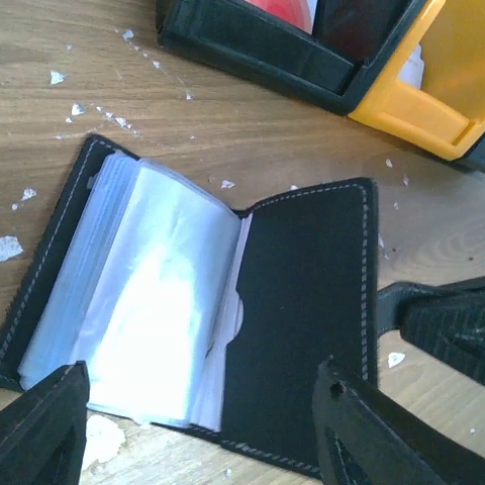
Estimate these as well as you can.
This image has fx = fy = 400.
From the gripper's fingertips, is the black card holder @ 307,272 farther than 4 in away in a straight line? -> No
Of the yellow bin @ 469,39 and the black bin @ 327,68, which one is farther from the gripper's fingertips? -> yellow bin
